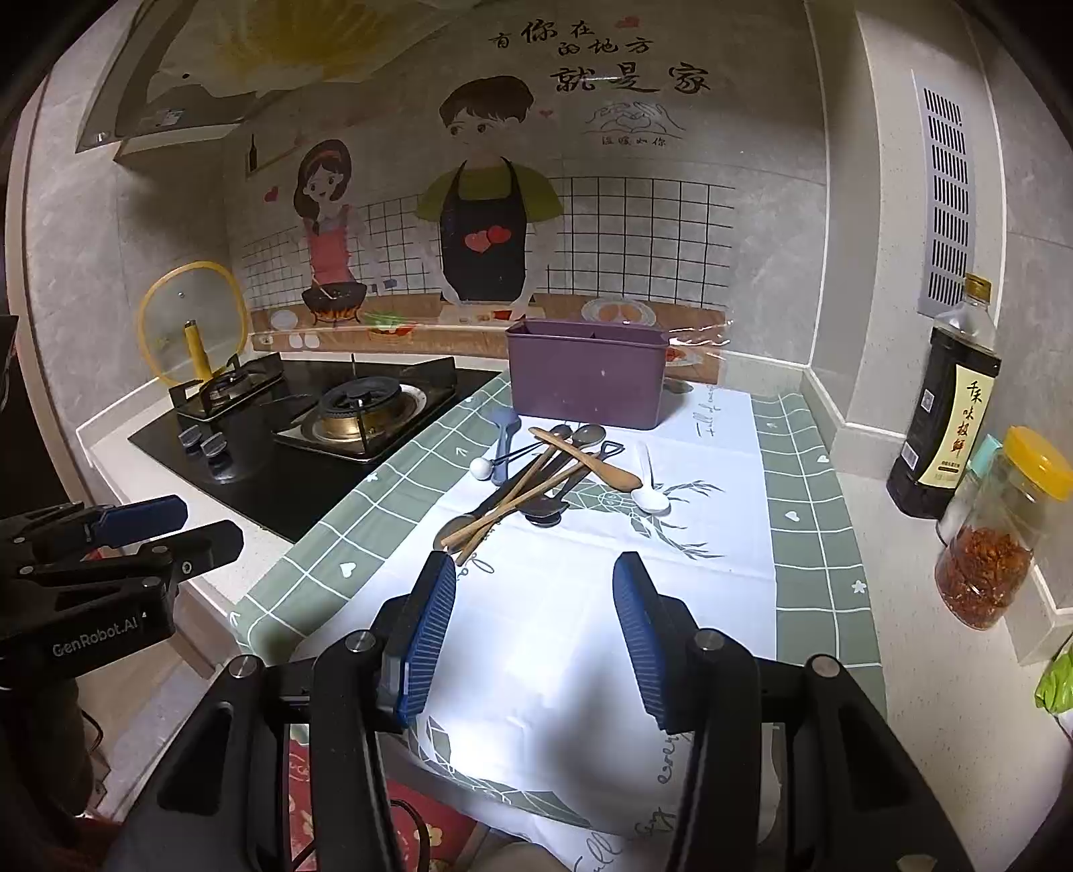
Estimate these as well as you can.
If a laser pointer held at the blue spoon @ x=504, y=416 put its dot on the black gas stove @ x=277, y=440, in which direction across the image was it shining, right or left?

left

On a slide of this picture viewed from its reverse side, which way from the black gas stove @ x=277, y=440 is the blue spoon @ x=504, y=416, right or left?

left

